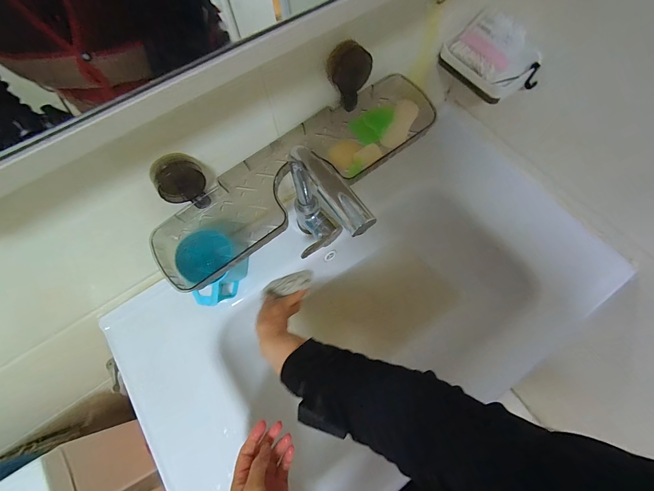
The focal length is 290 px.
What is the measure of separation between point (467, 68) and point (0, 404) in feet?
4.714

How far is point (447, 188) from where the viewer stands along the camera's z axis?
59.6 centimetres

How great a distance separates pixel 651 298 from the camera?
0.530m

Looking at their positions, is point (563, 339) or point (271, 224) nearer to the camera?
point (271, 224)

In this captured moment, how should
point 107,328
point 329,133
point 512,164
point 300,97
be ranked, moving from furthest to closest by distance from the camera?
point 512,164
point 107,328
point 329,133
point 300,97

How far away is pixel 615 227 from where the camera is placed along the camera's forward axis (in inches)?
20.41

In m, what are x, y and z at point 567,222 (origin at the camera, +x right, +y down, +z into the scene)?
(0.460, -0.044, 0.559)

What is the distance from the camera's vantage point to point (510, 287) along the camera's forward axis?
570 millimetres

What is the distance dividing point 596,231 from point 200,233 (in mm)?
708

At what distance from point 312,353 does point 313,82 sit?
358mm

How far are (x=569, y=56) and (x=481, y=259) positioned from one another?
375 millimetres

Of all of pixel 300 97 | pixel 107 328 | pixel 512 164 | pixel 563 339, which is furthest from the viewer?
pixel 563 339

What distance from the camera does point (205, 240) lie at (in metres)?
0.421

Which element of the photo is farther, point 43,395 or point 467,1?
point 43,395

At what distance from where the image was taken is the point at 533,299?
0.554 meters

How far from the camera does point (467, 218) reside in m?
0.588

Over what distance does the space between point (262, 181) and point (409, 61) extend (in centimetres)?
30.6

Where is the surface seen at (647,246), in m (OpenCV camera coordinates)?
(0.534, 0.001, 0.486)

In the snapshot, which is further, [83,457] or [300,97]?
[83,457]

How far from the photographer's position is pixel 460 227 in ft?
1.971

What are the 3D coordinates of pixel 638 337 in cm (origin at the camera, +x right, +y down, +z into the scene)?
(62.3, 18.3, 58.4)

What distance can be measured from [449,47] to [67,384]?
4.769 feet

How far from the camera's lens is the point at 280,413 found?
48.0 centimetres
